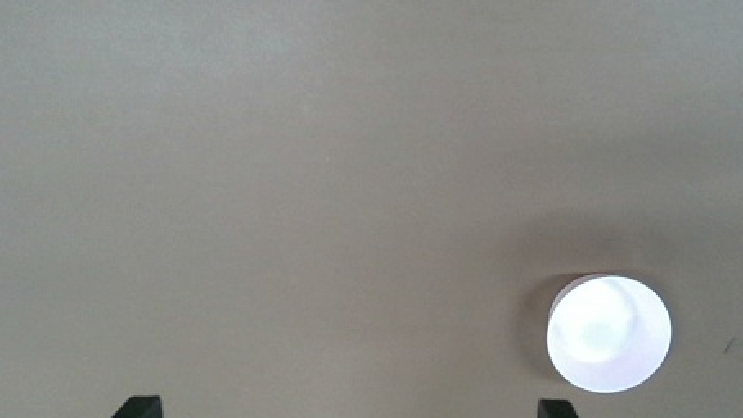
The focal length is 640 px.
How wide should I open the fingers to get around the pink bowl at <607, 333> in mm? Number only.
122
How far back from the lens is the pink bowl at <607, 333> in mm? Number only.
642
